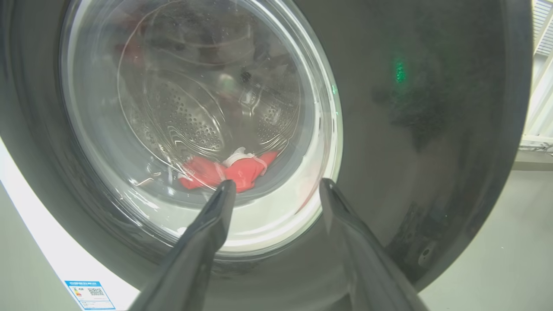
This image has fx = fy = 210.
<question>What's the distance from my viewpoint to point column 51, row 95 in millimetres? No need to be exact. Reply in plain English.</question>
<answer>Somewhere near 255 mm.</answer>
<question>quick q: point column 68, row 188 farther from cam than point column 60, row 30?</question>
<answer>yep</answer>
<question>Between point column 289, row 160 and point column 141, row 206, how far is it in millimetres? No need to be exact. Reply in plain English.</question>
<answer>That's roughly 264 mm.</answer>
<question>What's the range from the camera to point column 60, row 133 in millimetres? No need to be exact. Reply in plain English.</question>
<answer>I'd estimate 276 mm.</answer>
<question>Tell me the distance from the viewpoint to point column 141, row 206. In millimetres, please. No need to be exact. Reply in plain English.</question>
<answer>Roughly 353 mm.</answer>
<question>Give me the depth of point column 79, row 70. In millimetres, please. No need to be exact. Reply in plain English.</question>
<answer>About 257 mm from the camera.</answer>
